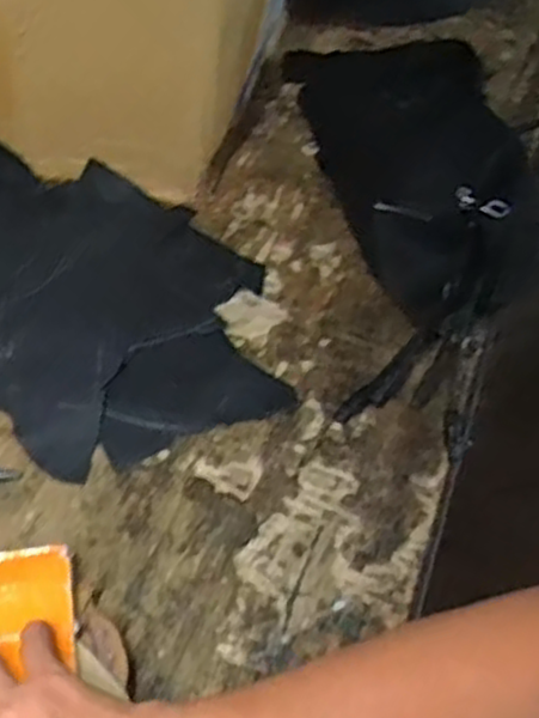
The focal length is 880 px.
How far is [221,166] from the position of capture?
0.741m

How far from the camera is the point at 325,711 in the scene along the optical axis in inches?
14.11

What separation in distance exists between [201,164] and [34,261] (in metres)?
0.150

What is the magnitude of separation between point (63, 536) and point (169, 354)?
0.493ft

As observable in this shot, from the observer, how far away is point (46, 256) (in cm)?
64.2

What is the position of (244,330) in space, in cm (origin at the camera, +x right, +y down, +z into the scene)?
(-1.9, -2.0, 63.5)

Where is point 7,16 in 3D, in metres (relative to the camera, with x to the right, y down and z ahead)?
(-0.182, -0.237, 0.595)

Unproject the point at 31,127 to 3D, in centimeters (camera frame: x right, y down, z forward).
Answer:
(-18.6, -18.1, 67.3)

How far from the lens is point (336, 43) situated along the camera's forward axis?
2.805ft

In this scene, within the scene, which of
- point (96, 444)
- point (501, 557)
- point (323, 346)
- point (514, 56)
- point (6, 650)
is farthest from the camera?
point (501, 557)

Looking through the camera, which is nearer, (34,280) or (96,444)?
(96,444)

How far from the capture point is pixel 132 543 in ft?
1.715

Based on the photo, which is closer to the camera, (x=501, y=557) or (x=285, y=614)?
(x=285, y=614)

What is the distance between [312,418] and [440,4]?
53.5 centimetres

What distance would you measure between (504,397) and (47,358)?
1.074m

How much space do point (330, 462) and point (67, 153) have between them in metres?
0.328

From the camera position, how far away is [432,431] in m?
0.584

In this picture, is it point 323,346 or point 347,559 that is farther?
point 323,346

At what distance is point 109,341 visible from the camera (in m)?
0.606

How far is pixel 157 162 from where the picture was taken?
2.241 feet

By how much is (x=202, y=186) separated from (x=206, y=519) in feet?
0.958

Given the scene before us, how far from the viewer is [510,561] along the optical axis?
1.536m

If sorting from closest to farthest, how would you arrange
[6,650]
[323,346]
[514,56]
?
1. [6,650]
2. [323,346]
3. [514,56]
